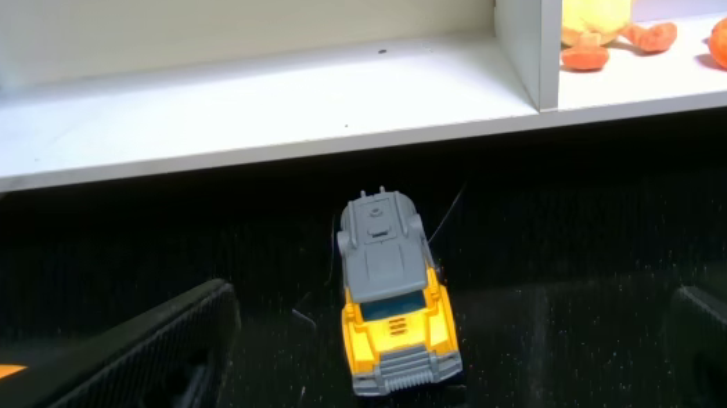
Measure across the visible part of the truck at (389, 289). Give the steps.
Actual size ≈ 11.0 cm
Endpoints: (370, 195), (410, 386)
Size in pixels = sqrt((410 - 370)^2 + (386 - 195)^2) = 195 px
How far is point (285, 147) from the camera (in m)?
0.297
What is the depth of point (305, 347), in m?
0.276
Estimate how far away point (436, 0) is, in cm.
43.2
